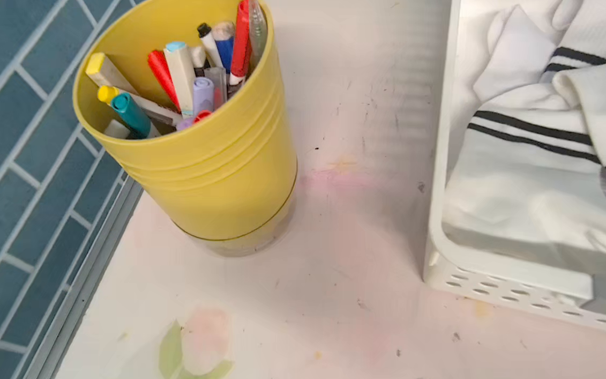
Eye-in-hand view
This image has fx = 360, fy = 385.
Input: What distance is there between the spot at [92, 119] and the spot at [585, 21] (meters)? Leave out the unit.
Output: 0.404
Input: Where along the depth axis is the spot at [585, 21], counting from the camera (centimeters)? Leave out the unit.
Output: 35.2
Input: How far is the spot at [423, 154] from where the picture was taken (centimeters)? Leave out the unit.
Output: 32.4
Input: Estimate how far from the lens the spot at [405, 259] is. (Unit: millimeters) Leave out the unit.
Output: 285
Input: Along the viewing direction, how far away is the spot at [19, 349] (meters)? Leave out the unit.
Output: 0.297
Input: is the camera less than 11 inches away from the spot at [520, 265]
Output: yes
